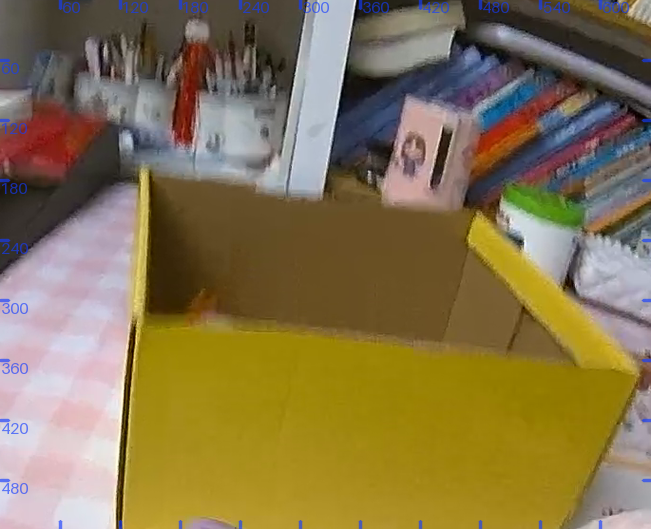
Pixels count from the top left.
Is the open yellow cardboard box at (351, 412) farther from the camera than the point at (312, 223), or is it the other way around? The point at (312, 223)
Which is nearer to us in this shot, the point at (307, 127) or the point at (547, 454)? The point at (547, 454)
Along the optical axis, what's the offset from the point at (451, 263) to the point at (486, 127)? 13.2 inches
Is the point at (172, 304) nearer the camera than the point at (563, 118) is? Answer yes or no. Yes
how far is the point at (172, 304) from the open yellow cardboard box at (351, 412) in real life 8.8 inches
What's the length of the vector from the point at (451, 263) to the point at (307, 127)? 12.4 inches
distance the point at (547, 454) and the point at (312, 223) 8.8 inches
